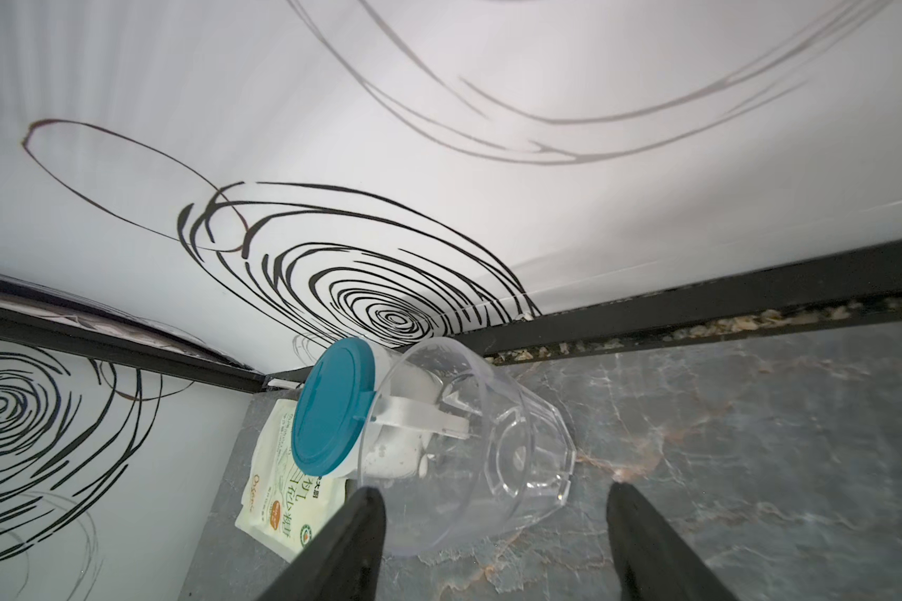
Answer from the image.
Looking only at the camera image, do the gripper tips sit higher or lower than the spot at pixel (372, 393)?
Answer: lower
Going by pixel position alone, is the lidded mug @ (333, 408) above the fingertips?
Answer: yes
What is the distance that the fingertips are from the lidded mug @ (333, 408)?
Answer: 16.5 cm
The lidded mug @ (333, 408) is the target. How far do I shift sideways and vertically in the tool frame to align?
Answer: 9.9 cm to the left; 7.1 cm down
